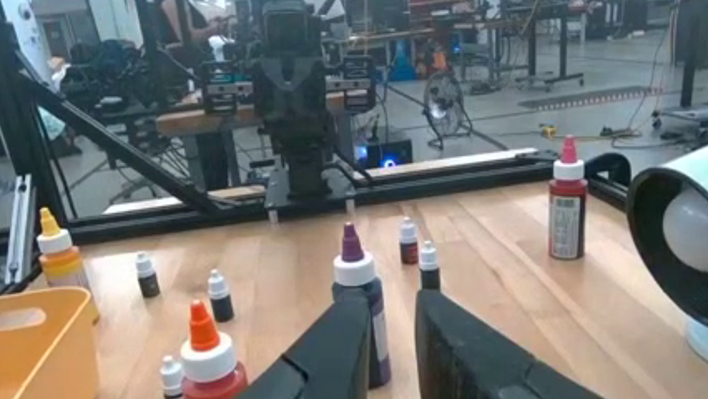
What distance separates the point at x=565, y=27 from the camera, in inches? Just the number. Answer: 172.4
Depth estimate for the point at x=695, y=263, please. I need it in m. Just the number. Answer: 0.343
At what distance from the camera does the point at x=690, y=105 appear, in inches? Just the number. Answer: 162.2
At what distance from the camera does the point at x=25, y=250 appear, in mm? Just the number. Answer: 669
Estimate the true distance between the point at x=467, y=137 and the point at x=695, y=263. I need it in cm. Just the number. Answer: 380.6
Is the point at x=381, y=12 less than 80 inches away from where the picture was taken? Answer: No.
